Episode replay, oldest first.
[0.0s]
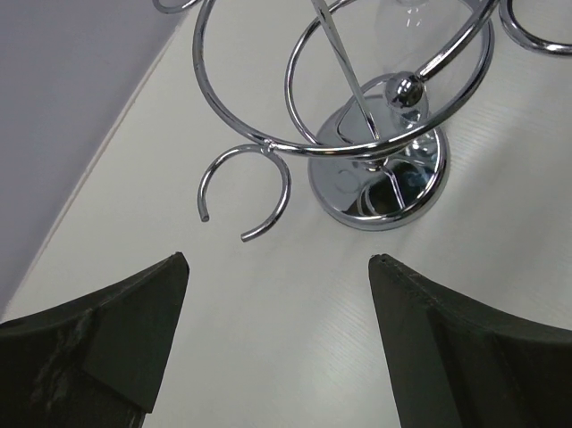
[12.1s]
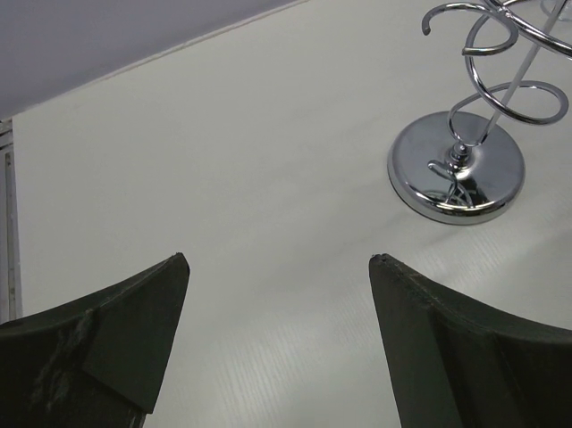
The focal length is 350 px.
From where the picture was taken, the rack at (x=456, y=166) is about thirty-nine centimetres away.
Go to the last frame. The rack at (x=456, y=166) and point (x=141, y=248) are thirty-seven centimetres apart.
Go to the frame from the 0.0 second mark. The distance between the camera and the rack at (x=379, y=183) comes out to thirty-five centimetres.
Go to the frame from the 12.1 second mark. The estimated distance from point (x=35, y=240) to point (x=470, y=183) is fifty-three centimetres.
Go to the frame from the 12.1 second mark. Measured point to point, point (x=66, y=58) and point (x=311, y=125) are forty centimetres apart.
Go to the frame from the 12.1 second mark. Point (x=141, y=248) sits forty-one centimetres from the camera.
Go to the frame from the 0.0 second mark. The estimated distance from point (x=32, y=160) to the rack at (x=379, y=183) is forty-nine centimetres.
